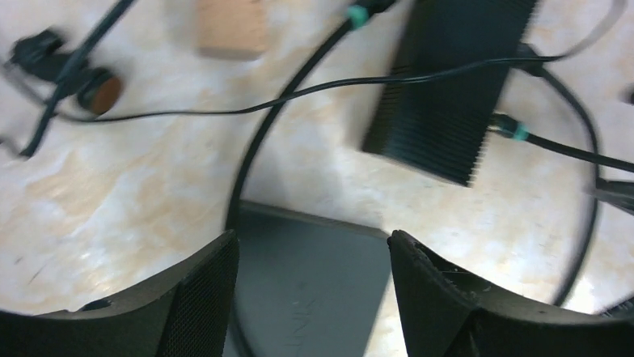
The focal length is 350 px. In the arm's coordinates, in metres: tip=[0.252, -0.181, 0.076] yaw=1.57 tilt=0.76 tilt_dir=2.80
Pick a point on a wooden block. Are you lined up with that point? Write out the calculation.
Wooden block: pixel (232, 19)
Going straight down, the gripper lands at: (294, 219)
Offset right in the image ~ -0.029 m
Offset up in the image ~ 0.094 m
Image right, in the arm's axes = (cos(yaw), sin(yaw)) = (cos(1.57), sin(1.57)) = (0.001, 1.000)
Image up, in the arm's axes = (-sin(yaw), cos(yaw)) = (-1.000, 0.001)
Move = offset right * image right + offset up * image up = -0.029 * (0.001, 1.000) + 0.094 * (-1.000, 0.001) = (-0.094, -0.029) m
Goal = tip + move = (0.252, -0.181) + (-0.094, -0.029) = (0.158, -0.210) m
Length of the move = sqrt((-0.094)**2 + (-0.029)**2) = 0.098 m
Lined up (within 0.02 m)? 0.098 >= 0.02, so no
